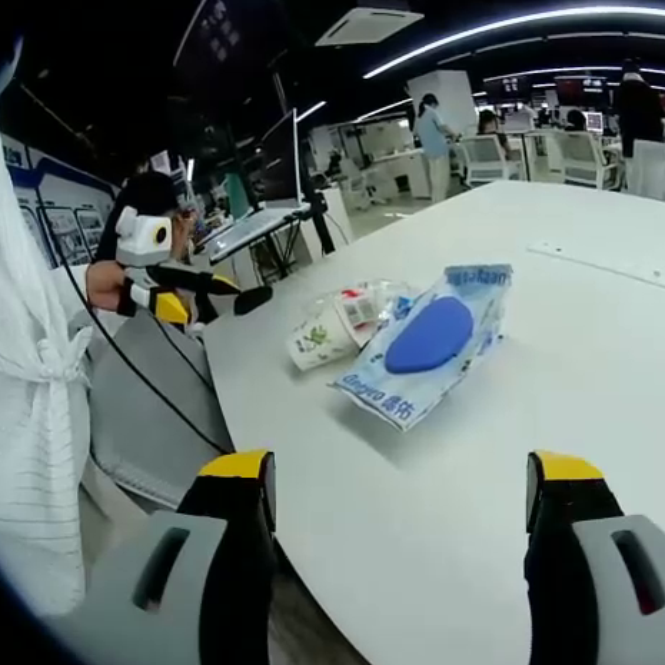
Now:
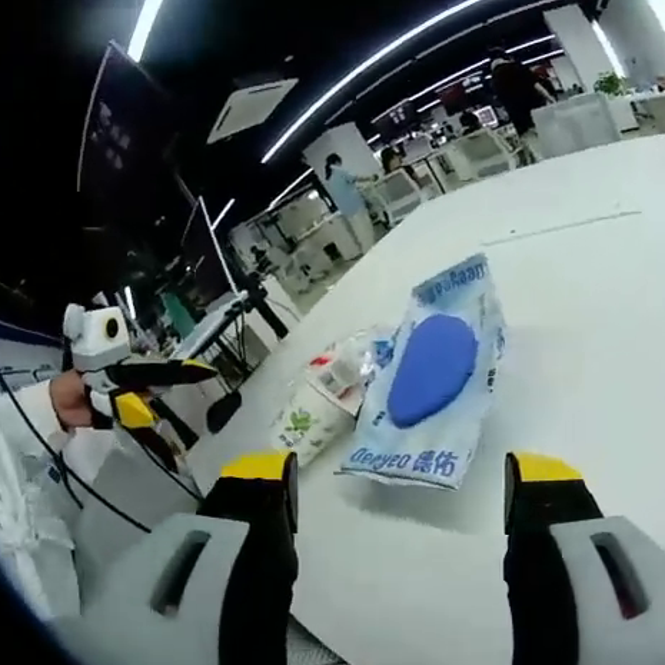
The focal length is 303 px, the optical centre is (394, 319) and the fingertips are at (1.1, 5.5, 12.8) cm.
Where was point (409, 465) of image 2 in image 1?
[381, 401]
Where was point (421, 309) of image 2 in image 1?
[446, 286]
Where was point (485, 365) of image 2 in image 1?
[466, 355]
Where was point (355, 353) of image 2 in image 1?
[381, 298]
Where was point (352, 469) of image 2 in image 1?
[341, 387]
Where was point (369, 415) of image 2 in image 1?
[371, 352]
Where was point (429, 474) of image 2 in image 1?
[391, 413]
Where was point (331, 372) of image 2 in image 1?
[355, 306]
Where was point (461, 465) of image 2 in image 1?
[415, 416]
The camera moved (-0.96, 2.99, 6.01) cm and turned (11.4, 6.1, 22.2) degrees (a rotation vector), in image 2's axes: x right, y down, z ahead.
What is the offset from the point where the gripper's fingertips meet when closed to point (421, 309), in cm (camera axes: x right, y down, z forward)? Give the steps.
Match in image 1: (446, 286)
Lens distortion: small
With the camera's turn undone = (446, 286) rotated by (-11.4, -6.1, -22.2) degrees = (409, 334)
Parallax in y = 334 - 309 = 25 px
Pixels from centre = 334 - 319 = 15 px
Depth = (focal length * move down - pixels from centre * move ahead) / parallax = (303 * 2.99 - 15 * 6.01) / 25 = (905.97 - 90.15) / 25 = 815.82 / 25 = 32.6 cm
Right of the camera = (x - centre x) * depth / focal length = (421 - 394) * 32.6 / 303 = 2.9 cm
Down from the camera = (y - centre y) * depth / focal length = (309 - 319) * 32.6 / 303 = -1.1 cm
From the fingertips = (right, down, depth) - fingertips = (2.9, -1.1, 32.6) - (1.1, 5.5, 12.8) = (1.8, -6.6, 19.8) cm
Is that point where the fingertips would close? no
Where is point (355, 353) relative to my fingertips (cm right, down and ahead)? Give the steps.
Match in image 1: (381, 298)
Lens distortion: small
With the camera's turn undone = (381, 298) rotated by (-11.4, -6.1, -22.2) degrees = (353, 370)
Parallax in y = 370 - 353 = 17 px
Pixels from centre = 370 - 319 = 51 px
Depth = (focal length * move down - pixels from centre * move ahead) / parallax = (303 * 2.99 - 51 * 6.01) / 17 = (905.97 - 306.51) / 17 = 599.46 / 17 = 35.3 cm
Right of the camera ~ -4.6 cm
Down from the camera ~ 4.1 cm
From the fingertips = (right, down, depth) - fingertips = (-4.6, 4.1, 35.3) - (1.1, 5.5, 12.8) = (-5.7, -1.4, 22.5) cm
Is that point where the fingertips would close? no
